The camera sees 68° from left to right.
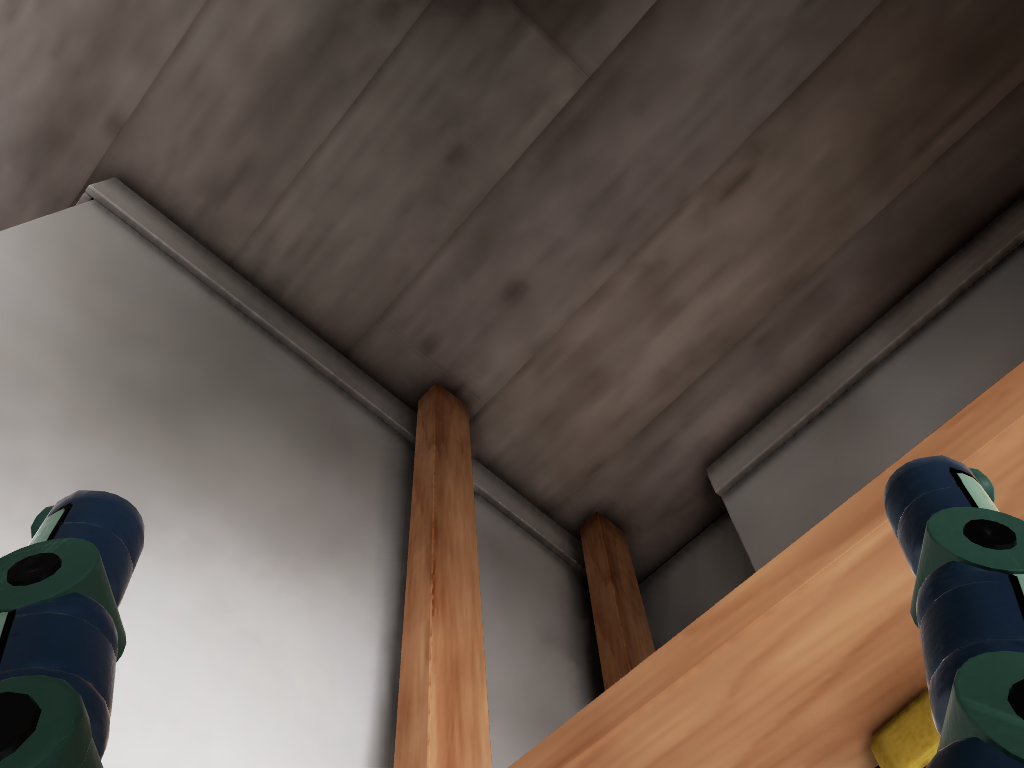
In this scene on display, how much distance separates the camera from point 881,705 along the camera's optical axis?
301mm

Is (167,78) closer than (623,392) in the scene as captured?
Yes

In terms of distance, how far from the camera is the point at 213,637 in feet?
1.890

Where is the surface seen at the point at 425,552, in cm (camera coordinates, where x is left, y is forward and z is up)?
(8.2, 72.2, -16.0)

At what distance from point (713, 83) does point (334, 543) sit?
2.235 ft

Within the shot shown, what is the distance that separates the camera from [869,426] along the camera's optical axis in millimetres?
916

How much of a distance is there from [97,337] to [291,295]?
0.312 m

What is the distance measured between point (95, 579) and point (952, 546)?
0.272ft

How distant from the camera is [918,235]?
977 millimetres

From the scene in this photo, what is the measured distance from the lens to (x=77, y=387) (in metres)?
0.663

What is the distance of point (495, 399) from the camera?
1.073 meters

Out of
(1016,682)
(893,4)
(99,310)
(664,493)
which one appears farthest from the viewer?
(664,493)

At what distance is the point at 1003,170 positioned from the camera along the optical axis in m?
0.944

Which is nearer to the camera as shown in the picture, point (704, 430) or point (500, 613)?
point (500, 613)

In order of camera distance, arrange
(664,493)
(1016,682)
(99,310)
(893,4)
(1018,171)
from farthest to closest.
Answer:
(664,493)
(1018,171)
(893,4)
(99,310)
(1016,682)

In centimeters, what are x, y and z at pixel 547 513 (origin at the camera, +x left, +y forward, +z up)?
(-5.4, 114.7, -19.5)

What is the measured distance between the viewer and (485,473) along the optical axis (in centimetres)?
110.0

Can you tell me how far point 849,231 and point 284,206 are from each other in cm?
72.3

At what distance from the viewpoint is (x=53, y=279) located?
74.5 cm

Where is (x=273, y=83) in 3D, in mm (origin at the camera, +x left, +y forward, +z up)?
(286, 910, 360)

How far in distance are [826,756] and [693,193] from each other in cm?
76.3

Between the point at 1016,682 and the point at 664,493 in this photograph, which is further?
the point at 664,493

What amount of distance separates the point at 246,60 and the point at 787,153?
0.663 m
